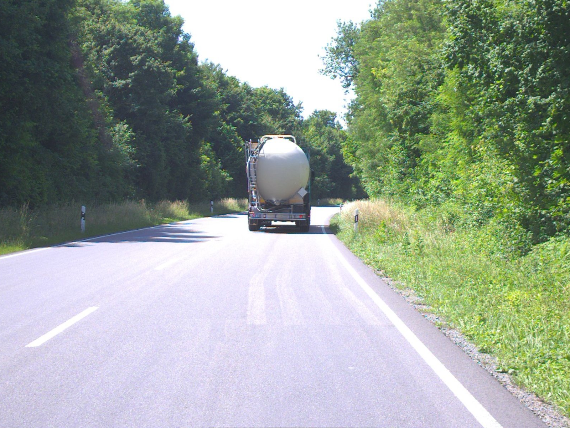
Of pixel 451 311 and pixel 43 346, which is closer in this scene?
pixel 43 346

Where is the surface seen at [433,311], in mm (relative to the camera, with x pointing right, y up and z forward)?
(2004, -1308, 16523)

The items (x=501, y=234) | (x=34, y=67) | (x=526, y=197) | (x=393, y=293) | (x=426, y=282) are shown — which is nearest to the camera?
(x=393, y=293)

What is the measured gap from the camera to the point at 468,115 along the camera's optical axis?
42.4 m

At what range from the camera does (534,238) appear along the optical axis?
27053 millimetres

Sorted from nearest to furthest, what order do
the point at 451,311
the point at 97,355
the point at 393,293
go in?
the point at 97,355
the point at 451,311
the point at 393,293

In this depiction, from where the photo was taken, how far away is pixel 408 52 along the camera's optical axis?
214 ft

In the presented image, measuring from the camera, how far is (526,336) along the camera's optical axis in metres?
13.8

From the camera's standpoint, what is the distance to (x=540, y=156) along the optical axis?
96.6ft

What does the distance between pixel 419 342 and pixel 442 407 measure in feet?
12.5

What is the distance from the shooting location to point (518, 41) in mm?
27399

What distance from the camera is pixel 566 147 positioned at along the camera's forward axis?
90.0 feet

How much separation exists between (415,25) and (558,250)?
140 ft

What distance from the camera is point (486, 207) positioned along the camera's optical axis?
37.6 meters

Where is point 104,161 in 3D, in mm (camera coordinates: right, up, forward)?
(-10195, 2916, 68879)

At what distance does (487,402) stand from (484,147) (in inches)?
1340

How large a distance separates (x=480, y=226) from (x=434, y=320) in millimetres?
18584

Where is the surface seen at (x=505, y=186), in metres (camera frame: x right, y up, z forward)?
(6.18, 0.77, 34.26)

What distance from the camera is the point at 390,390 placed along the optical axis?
9.55 metres

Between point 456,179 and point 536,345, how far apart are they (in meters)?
34.4

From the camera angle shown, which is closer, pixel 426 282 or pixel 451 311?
pixel 451 311

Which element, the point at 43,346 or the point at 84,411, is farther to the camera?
the point at 43,346

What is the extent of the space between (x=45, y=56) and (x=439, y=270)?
95.6ft
